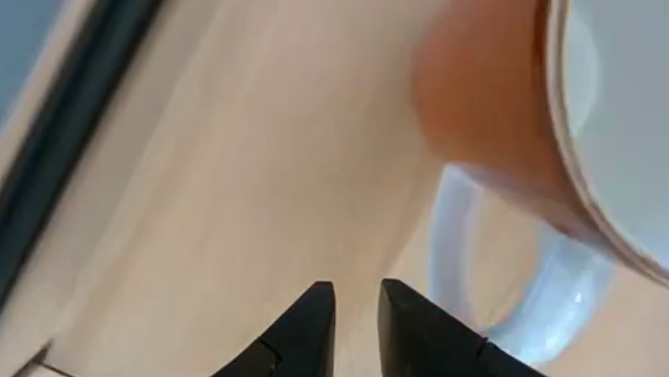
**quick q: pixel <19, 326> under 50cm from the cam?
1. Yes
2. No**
1. Yes

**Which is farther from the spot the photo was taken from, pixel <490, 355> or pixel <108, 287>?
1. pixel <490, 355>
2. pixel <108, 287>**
2. pixel <108, 287>

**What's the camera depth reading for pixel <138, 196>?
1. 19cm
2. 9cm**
1. 19cm

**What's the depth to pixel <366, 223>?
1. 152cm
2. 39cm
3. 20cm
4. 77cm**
3. 20cm

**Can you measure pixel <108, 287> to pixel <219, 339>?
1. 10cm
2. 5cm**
2. 5cm

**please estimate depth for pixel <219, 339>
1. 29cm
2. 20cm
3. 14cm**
2. 20cm

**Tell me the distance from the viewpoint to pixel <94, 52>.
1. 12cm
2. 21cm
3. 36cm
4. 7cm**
2. 21cm

